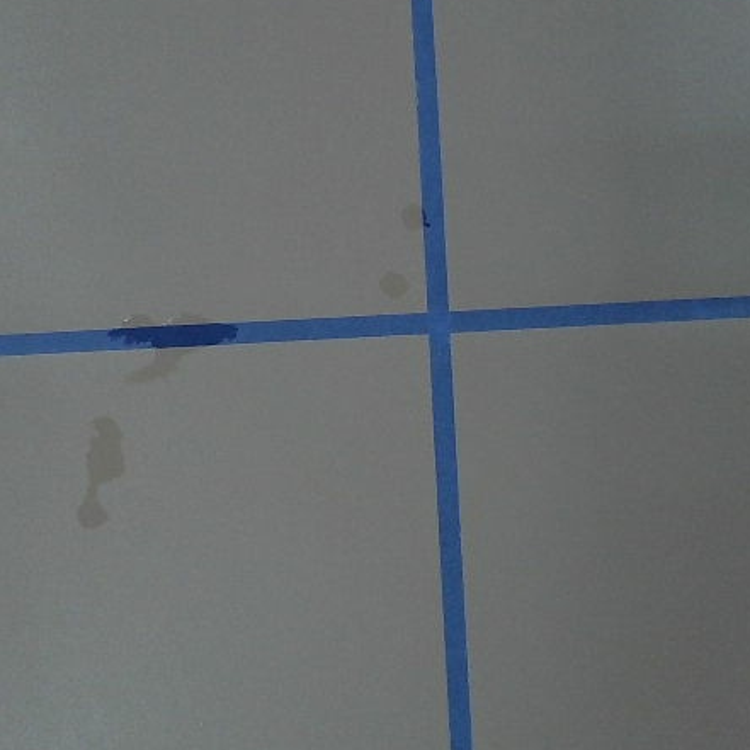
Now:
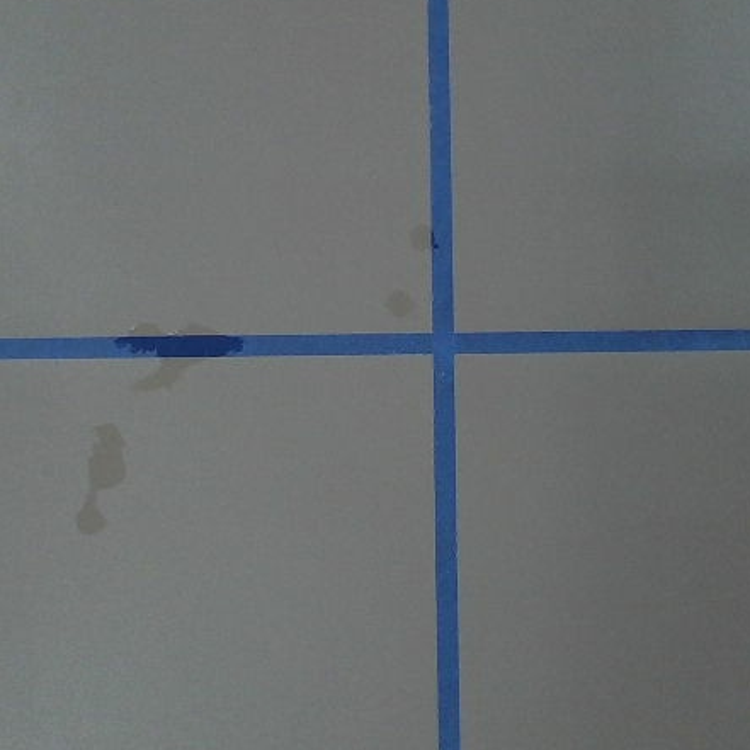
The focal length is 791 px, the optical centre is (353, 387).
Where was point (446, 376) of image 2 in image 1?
[443, 356]
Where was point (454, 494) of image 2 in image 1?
[456, 473]
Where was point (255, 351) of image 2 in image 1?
[250, 338]
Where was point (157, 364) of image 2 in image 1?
[152, 355]
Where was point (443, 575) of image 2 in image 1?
[447, 555]
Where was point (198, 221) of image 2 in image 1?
[187, 210]
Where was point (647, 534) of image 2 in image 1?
[650, 506]
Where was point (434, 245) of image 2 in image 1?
[426, 224]
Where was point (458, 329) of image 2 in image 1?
[453, 307]
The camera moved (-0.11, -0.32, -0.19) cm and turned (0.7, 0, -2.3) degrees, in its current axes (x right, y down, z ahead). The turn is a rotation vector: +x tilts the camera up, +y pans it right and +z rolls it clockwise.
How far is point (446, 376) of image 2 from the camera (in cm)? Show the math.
Same point in image 1: (443, 356)
Lens distortion: small
Without the rotation = (443, 356) rotated by (-0.7, 0, 2.3) degrees = (444, 369)
Disparity in y = 369 − 376 = -7 px, too small to triangulate
Estimated depth ≈ 36.6 cm
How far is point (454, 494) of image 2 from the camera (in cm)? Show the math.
Same point in image 1: (456, 473)
Lens distortion: small
Without the rotation = (456, 473) rotated by (-0.7, 0, 2.3) degrees = (452, 487)
Disparity in y = 487 − 494 = -7 px, too small to triangulate
Estimated depth ≈ 36.4 cm
